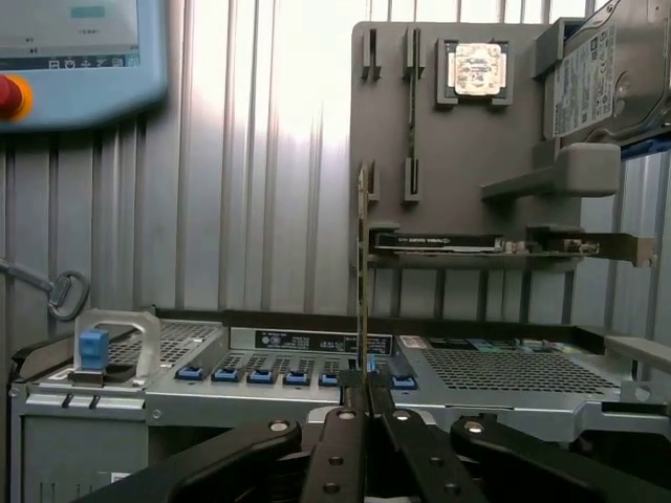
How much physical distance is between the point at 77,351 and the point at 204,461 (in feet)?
0.60

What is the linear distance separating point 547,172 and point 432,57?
0.542 ft

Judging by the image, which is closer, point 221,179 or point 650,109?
point 650,109

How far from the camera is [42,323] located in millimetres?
374

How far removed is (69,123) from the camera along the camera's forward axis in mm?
331

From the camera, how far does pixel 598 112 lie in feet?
0.92

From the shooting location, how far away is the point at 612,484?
77mm

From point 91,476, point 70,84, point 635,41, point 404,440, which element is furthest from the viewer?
point 70,84

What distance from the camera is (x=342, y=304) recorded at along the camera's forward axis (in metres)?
0.37

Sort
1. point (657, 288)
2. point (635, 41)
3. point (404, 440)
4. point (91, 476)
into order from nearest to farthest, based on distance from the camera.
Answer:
point (404, 440), point (91, 476), point (635, 41), point (657, 288)

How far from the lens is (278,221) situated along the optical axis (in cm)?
37.1

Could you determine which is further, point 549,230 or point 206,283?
point 206,283

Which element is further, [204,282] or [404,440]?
[204,282]

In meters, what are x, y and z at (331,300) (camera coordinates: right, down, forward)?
(-0.002, 0.039, 0.373)

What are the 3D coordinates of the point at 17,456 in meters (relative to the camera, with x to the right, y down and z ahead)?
(-0.168, 0.106, 0.216)

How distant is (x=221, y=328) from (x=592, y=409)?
0.891 feet

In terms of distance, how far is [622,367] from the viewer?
302mm

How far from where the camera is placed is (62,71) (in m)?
0.33

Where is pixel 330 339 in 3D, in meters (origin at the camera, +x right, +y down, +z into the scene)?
(-0.003, 0.072, 0.359)

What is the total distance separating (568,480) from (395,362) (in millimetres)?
238

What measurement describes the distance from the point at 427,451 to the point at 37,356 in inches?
8.92

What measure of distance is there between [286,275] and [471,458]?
0.947 feet

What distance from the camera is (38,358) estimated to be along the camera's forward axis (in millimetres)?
223
